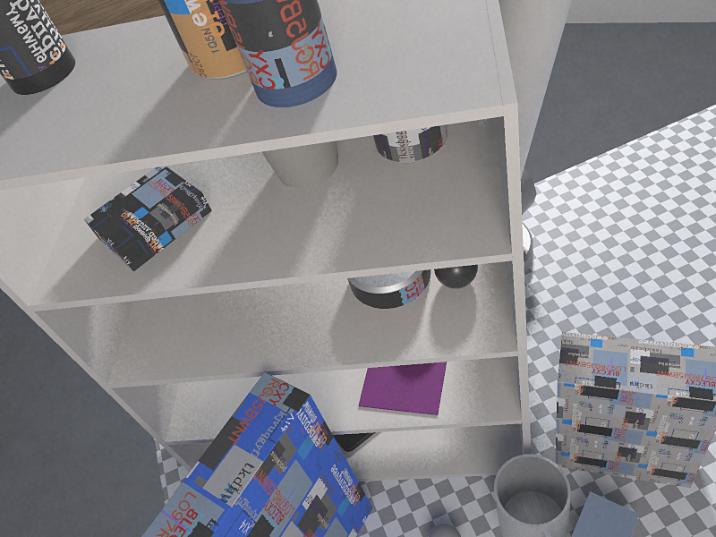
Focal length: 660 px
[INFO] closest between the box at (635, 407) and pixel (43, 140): pixel (43, 140)
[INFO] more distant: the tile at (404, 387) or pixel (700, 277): pixel (700, 277)
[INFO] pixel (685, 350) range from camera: 64.9 centimeters
